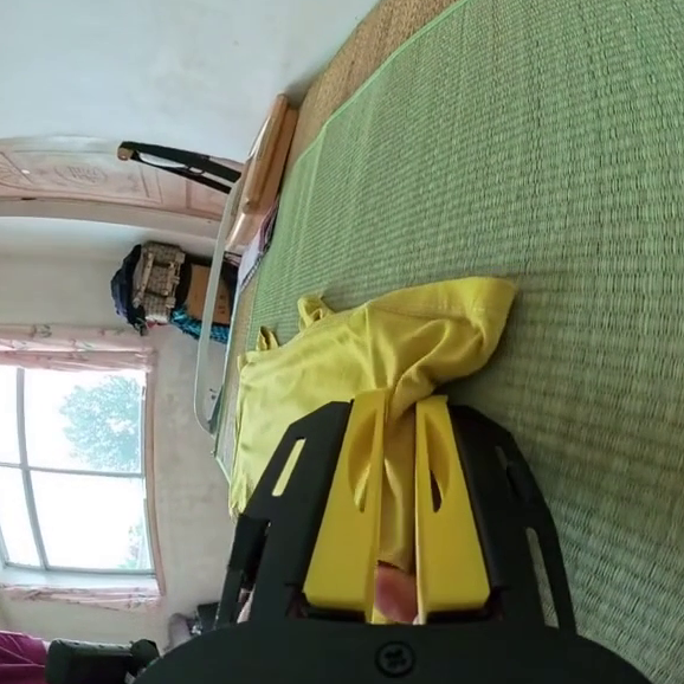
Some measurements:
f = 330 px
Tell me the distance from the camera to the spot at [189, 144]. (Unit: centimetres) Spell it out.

One hundred centimetres.

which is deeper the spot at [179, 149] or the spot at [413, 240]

The spot at [179, 149].

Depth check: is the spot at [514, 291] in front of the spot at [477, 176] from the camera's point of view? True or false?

True.

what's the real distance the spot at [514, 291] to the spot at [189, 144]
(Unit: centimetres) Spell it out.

One hundred twenty-four centimetres.

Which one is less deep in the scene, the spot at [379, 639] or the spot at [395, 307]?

The spot at [379, 639].

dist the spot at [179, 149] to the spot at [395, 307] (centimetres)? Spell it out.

One hundred twenty-four centimetres.

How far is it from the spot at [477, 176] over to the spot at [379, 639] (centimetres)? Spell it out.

Twenty-two centimetres.

